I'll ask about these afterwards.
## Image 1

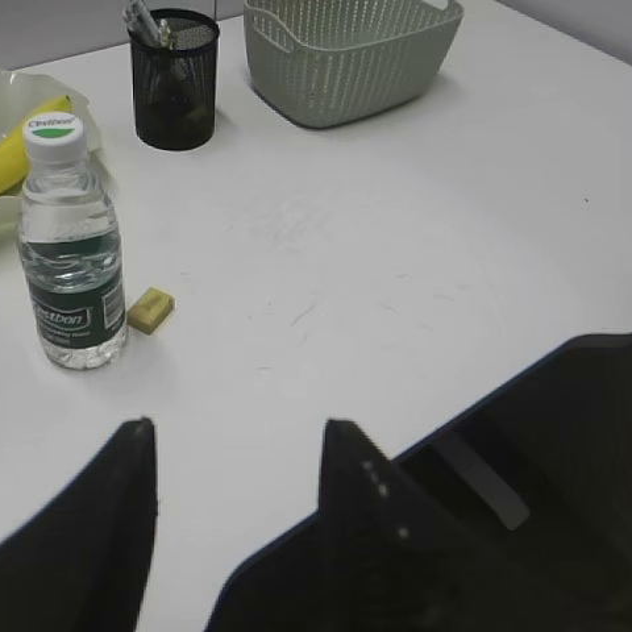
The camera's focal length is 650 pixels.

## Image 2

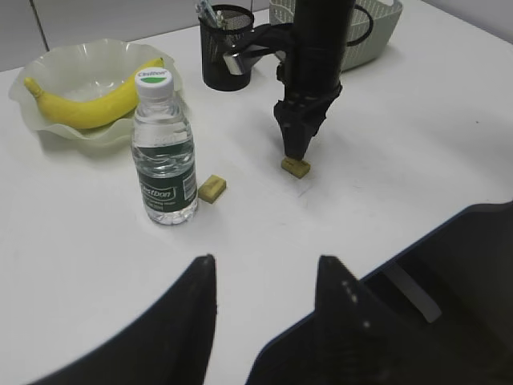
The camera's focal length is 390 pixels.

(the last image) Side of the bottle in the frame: left.
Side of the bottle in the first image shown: left.
